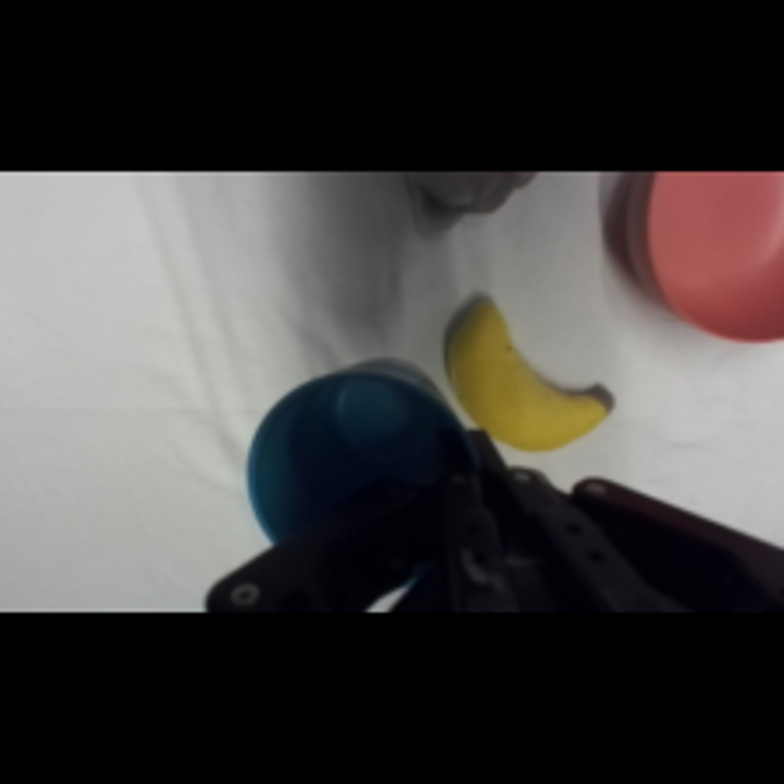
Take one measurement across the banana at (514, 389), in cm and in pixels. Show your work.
Physical span: about 11.8 cm
Opposite edges: (453, 334), (570, 439)
Apparent span = sqrt((570 - 453)^2 + (439 - 334)^2) = 157 px
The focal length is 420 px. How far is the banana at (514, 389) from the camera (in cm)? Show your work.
Depth = focal length * physical span / apparent span = 420 * 11.8 / 157 = 31.6 cm
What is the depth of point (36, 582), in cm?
37.2
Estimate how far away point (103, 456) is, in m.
0.340
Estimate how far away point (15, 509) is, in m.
0.351
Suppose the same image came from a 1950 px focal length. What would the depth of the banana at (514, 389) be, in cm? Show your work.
Depth = focal length * physical span / apparent span = 1950 * 11.8 / 157 = 146.6 cm
